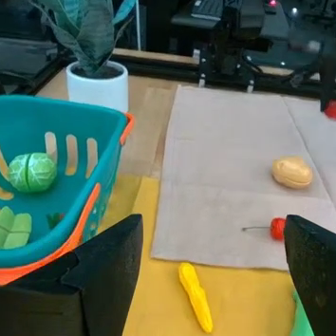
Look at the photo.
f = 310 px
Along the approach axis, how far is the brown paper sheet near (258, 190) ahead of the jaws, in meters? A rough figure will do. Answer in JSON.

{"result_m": 0.28}

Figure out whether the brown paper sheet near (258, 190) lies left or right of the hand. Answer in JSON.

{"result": "right"}

